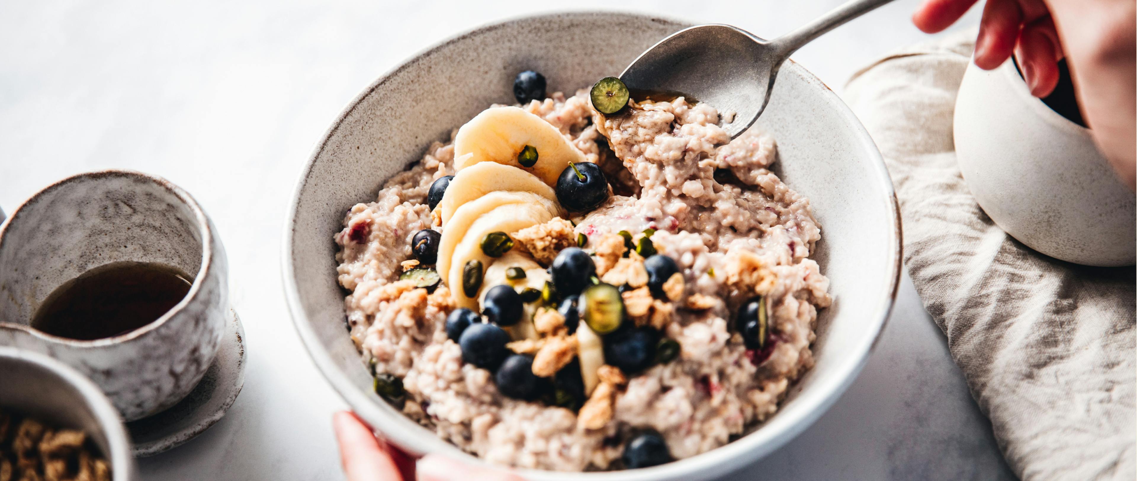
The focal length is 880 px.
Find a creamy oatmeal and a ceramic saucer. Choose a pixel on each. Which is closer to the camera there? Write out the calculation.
Creamy oatmeal: pixel (629, 265), depth: about 22.3 cm
Ceramic saucer: pixel (197, 400), depth: about 24.9 cm
Compare the depths: 22.3 < 24.9
Answer: creamy oatmeal
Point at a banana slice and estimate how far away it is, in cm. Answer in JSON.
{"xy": [511, 141], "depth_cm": 26.0}
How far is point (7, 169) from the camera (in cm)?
31.8
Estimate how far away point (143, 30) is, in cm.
36.4
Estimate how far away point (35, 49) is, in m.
0.355
